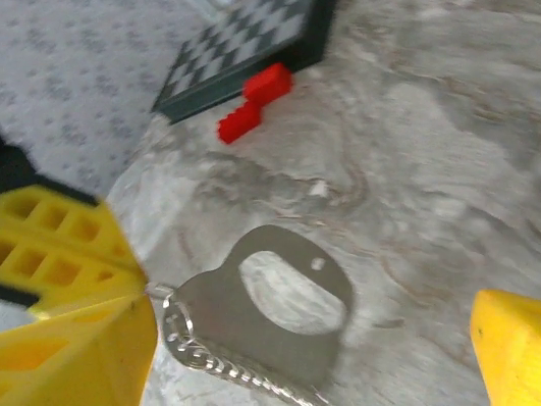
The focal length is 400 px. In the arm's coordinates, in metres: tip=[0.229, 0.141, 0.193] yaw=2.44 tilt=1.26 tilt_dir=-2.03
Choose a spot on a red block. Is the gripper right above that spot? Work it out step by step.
Red block: at (265, 87)
Spot straight below the gripper: below the image
Gap right in the image ≈ -0.176 m
Gap up in the image ≈ 0.375 m
Image right, in the arm's axes = (cos(yaw), sin(yaw)) = (cos(2.44), sin(2.44)) = (-0.764, 0.645)
Image up, in the arm's axes = (-sin(yaw), cos(yaw)) = (-0.645, -0.764)
Move = gap right × image right + gap up × image up = -0.176 × (-0.764, 0.645) + 0.375 × (-0.645, -0.764) = (-0.107, -0.400) m
Target = tip + move = (0.229, 0.141) + (-0.107, -0.400) = (0.122, -0.259) m
Length of the move = √((-0.107)² + (-0.400)²) = 0.414 m
Lined up (within 0.02 m)? 0.414 ≥ 0.02, so no
